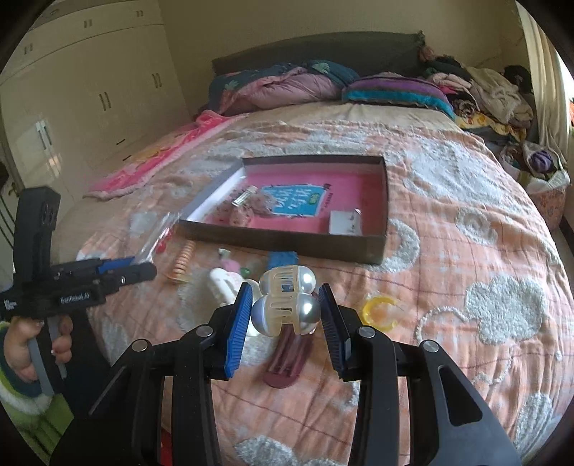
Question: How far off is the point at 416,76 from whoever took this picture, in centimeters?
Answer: 124.6 centimeters.

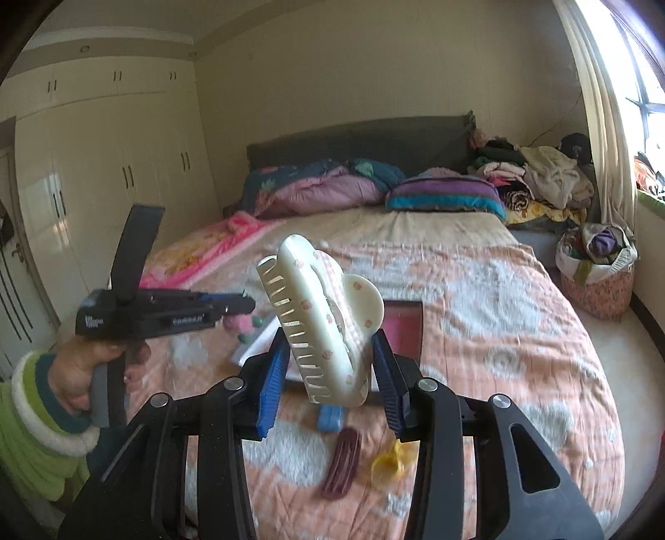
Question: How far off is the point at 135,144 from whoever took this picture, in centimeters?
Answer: 172.4 centimeters.

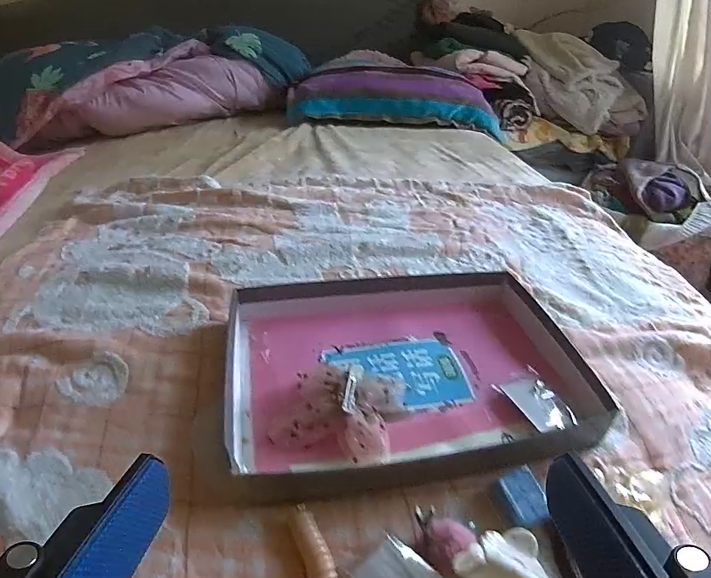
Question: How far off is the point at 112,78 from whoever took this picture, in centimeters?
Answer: 107.1 centimeters.

